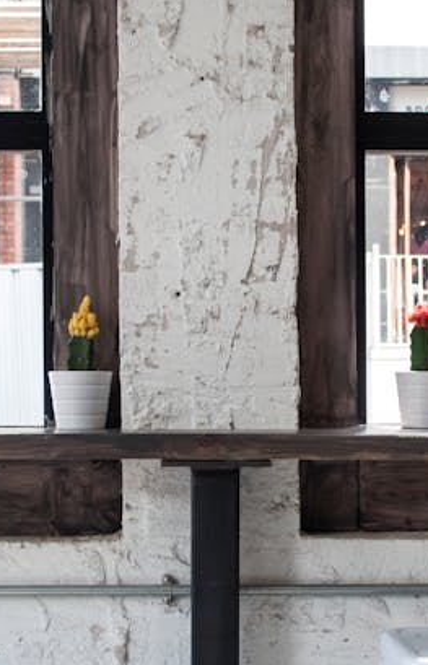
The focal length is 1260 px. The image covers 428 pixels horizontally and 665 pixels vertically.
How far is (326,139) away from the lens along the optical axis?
291 centimetres

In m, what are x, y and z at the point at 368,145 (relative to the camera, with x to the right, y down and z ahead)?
(0.36, -0.43, 2.94)

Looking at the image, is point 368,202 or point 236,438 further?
point 368,202

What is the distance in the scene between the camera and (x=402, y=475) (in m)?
2.86

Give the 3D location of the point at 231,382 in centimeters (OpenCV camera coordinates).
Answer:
(4, 11, 280)

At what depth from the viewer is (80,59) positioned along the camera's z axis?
289 centimetres

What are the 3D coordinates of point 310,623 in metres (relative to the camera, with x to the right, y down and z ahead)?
(0.21, 0.65, 2.77)

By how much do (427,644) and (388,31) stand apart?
4.75ft

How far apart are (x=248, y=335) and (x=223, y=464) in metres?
0.38

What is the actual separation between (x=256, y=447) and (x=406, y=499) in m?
0.59

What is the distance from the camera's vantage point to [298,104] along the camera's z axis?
2.90m

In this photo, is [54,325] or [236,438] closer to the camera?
[236,438]

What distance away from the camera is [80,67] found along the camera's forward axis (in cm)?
289

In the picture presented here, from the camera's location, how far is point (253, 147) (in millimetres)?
2807

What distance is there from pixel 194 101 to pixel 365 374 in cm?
73

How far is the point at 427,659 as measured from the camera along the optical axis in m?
2.24

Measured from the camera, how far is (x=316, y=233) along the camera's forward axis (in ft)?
9.50

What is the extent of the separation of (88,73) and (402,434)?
1105mm

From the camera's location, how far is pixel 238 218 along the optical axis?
280 cm

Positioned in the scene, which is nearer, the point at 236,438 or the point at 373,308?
the point at 236,438

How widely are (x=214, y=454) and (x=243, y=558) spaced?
44cm
